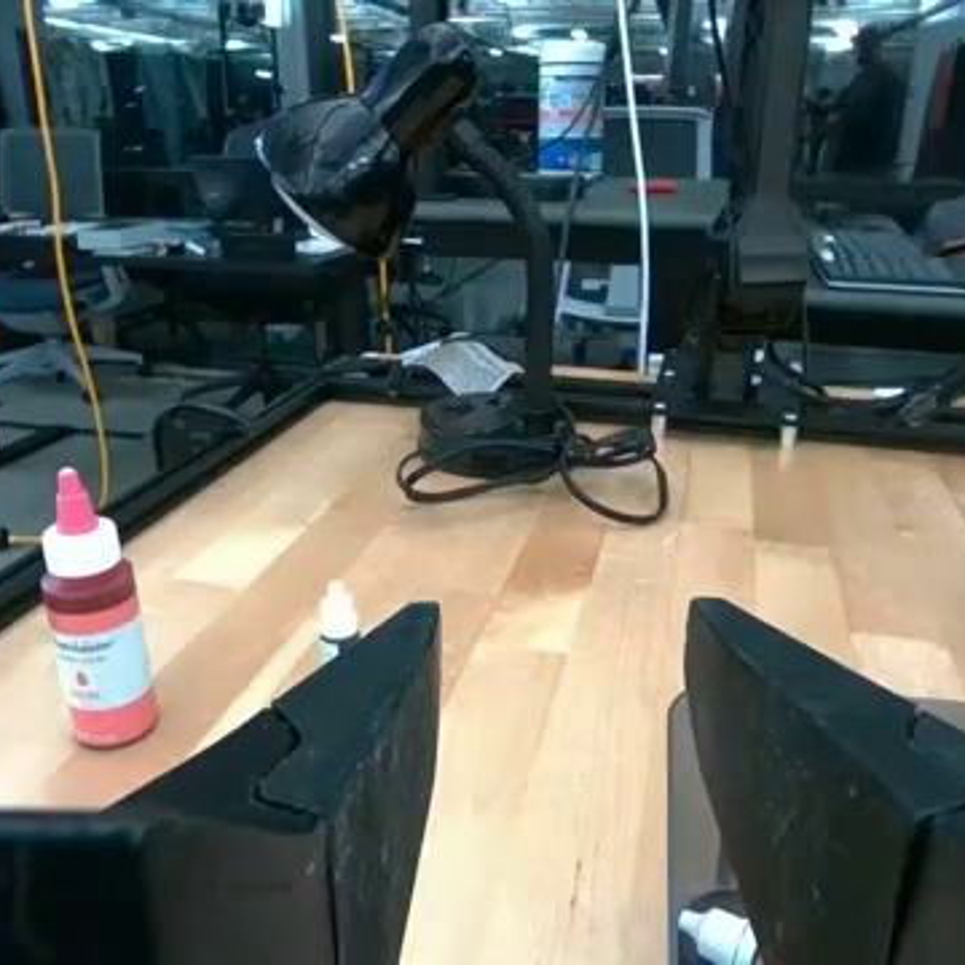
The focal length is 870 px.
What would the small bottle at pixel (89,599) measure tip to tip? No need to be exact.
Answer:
~118 millimeters
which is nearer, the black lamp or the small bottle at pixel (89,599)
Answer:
the small bottle
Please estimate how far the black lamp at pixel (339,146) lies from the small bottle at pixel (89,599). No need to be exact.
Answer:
~397 millimeters
